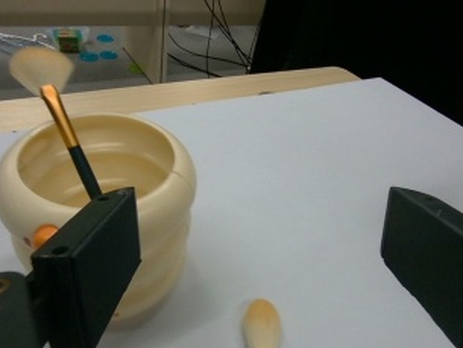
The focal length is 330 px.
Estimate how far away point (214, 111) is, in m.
0.422
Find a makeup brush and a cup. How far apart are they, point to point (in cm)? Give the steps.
Makeup brush: at (260, 318), depth ≈ 21.6 cm
Cup: at (137, 155), depth ≈ 21.9 cm
Gap in the image plane ≈ 13.4 cm
Depth gap = 21.9 - 21.6 = 0.3 cm
Straight-line distance = √(gap in the image plane² + depth gap²) = √(13.4² + 0.3²) = 13.4 cm
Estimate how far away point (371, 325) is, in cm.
24.3
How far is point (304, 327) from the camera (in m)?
0.232
